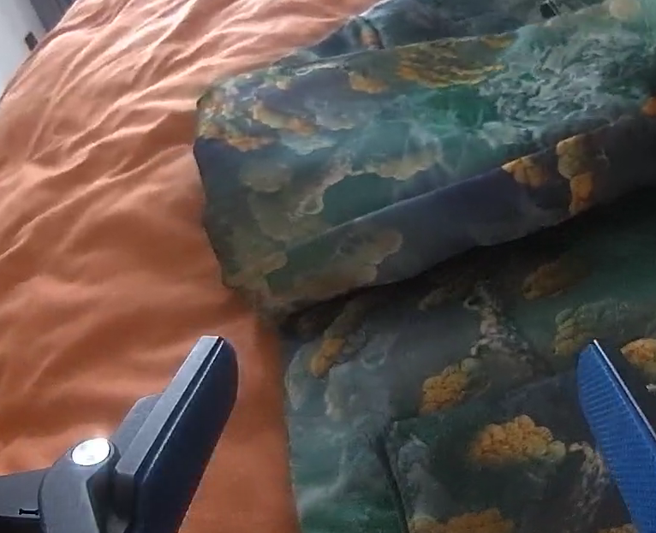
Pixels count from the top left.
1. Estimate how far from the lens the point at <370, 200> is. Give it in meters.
About 0.235 m.
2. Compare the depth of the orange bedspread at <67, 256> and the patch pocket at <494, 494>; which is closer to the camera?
The patch pocket, I think.
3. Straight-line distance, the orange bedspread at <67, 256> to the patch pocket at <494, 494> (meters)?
Looks like 0.307 m.
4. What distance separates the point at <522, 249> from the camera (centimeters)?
Close to 22.2 cm.
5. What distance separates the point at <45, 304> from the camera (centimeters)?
Roughly 31.5 cm from the viewpoint.
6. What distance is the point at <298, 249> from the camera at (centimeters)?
It's 24.5 cm away.
